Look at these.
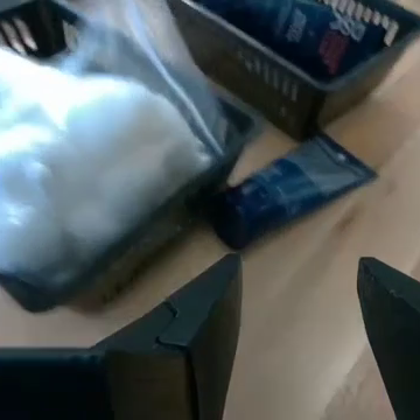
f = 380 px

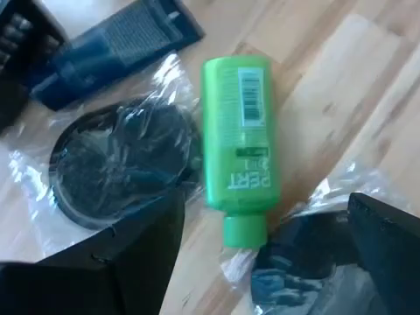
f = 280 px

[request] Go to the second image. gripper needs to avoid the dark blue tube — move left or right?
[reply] Right.
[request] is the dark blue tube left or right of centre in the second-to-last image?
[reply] Right.
